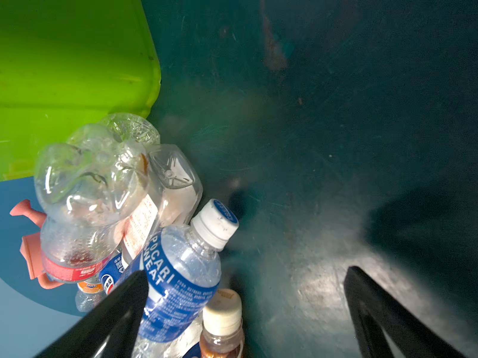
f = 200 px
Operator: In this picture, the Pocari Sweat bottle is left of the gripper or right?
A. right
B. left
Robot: B
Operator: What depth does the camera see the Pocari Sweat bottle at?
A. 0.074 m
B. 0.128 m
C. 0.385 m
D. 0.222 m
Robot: B
